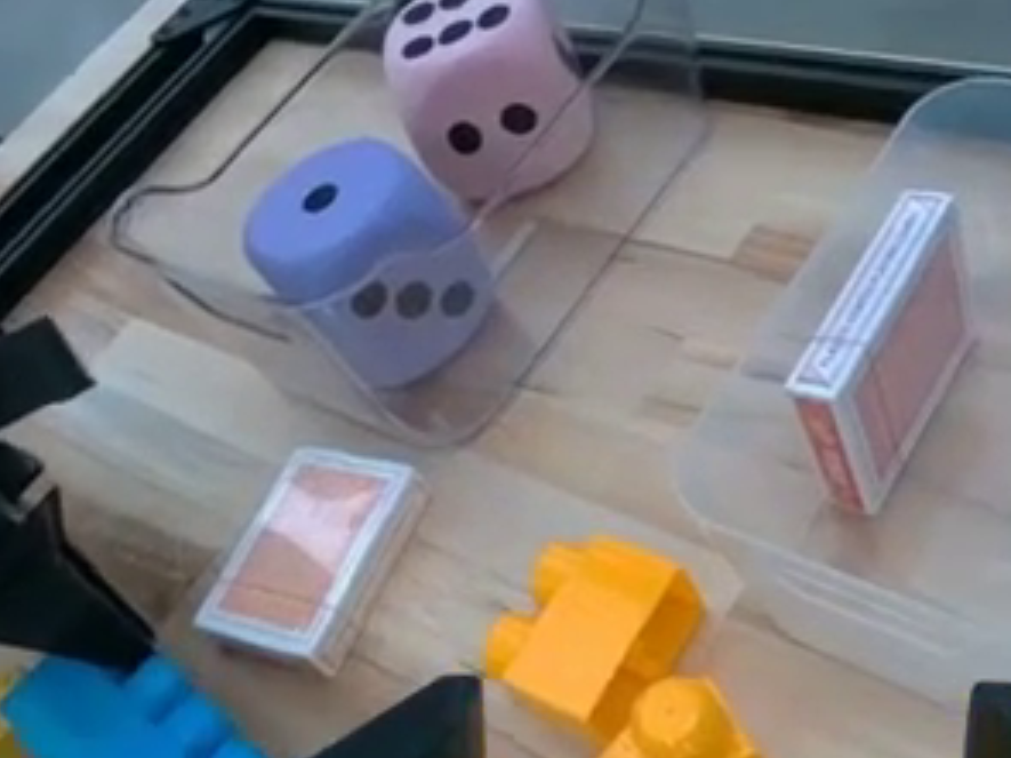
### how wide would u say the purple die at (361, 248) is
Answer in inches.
roughly 4.1 inches

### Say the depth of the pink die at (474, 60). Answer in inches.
roughly 19.9 inches

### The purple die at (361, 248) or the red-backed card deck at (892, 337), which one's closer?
the red-backed card deck

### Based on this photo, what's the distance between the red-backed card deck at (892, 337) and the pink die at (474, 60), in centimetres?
roughly 25.8 centimetres

